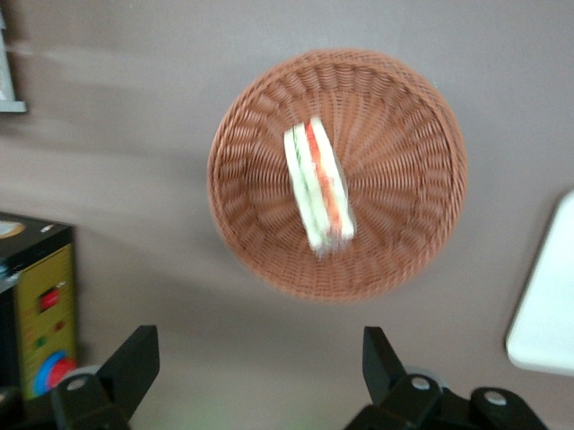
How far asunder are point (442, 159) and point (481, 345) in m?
0.305

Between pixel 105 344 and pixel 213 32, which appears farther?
pixel 105 344

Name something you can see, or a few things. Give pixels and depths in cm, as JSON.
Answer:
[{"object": "tray", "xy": [547, 314], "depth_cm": 48.8}, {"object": "reddish-brown wicker basket", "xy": [404, 135], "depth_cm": 41.5}]

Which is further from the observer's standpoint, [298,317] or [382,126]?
[298,317]

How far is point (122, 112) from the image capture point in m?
0.443

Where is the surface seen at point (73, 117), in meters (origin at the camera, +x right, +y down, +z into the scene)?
(-0.281, -0.132, 0.449)

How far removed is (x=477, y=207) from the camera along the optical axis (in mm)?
451

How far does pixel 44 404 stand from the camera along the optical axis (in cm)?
10.1

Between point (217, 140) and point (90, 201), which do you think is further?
point (90, 201)

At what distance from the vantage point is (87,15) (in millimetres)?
411

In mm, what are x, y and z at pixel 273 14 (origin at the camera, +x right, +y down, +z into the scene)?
(-19, -236, 398)

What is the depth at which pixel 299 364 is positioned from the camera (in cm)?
54.5

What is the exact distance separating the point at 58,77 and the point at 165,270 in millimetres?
285

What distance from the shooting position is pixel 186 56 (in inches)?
16.44

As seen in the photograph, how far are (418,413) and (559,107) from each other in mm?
464

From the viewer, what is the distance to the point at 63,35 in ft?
1.375

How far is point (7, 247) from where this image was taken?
15.86 inches

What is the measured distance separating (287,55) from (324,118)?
8.5cm
